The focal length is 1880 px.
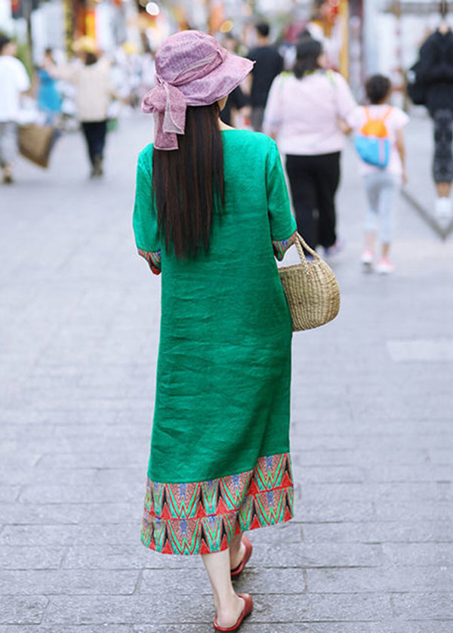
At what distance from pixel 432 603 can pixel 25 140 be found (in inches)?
764

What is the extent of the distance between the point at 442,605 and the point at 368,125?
25.4 ft

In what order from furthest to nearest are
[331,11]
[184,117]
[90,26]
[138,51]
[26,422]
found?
[138,51] > [90,26] > [331,11] > [26,422] > [184,117]

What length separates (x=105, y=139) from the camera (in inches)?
989

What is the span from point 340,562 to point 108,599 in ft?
2.74

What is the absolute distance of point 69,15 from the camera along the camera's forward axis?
52.5 metres

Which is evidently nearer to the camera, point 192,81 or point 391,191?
point 192,81

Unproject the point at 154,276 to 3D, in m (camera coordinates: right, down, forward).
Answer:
(-0.55, -0.30, 14.24)

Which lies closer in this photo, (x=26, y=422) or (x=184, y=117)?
(x=184, y=117)

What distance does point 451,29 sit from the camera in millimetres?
17427

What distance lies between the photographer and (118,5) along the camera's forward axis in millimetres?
73077

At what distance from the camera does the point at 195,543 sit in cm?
531

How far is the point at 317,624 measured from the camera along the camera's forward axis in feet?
18.0

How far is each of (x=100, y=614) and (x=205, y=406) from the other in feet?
2.71

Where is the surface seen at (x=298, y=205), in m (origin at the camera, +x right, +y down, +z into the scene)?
(0.53, -0.82, 13.75)

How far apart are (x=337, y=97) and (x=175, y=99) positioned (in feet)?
27.2

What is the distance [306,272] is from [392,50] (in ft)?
109

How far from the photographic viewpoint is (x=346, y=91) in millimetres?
13142

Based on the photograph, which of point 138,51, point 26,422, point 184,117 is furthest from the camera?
point 138,51

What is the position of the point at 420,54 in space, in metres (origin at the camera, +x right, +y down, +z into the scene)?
(1.75, -2.36, 16.91)

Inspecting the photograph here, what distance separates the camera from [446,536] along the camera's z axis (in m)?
6.52

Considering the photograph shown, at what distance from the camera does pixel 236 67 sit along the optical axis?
5.01m

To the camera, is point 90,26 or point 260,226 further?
point 90,26
